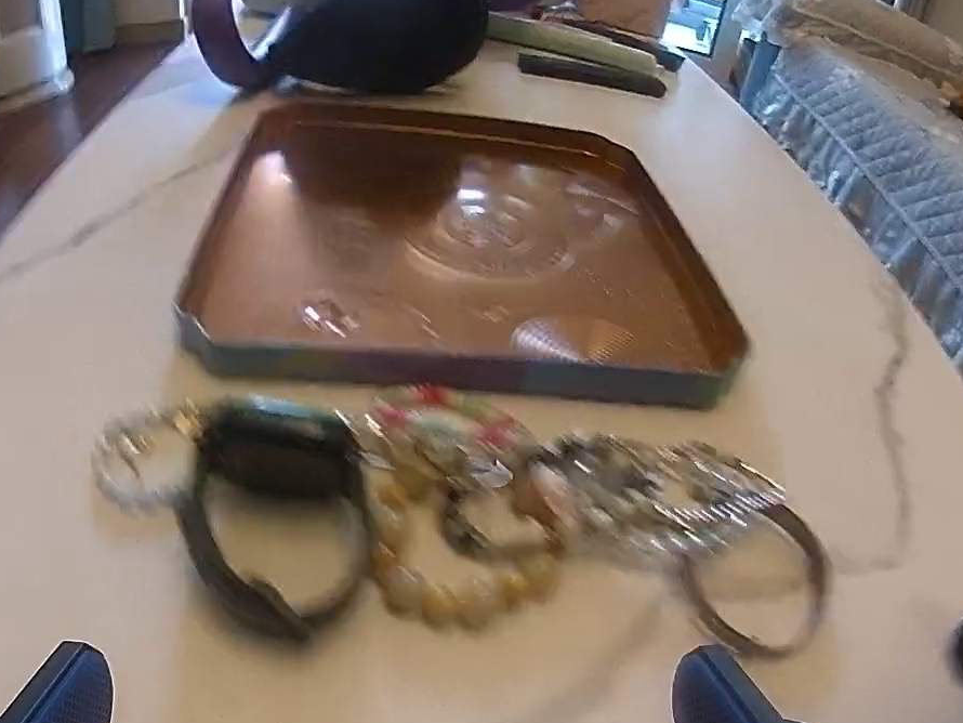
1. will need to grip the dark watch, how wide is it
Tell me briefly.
Approximately 6.0 cm.
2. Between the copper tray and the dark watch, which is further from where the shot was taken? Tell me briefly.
The copper tray is the farther one.
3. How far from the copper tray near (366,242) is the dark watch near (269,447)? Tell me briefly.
About 16.0 cm.
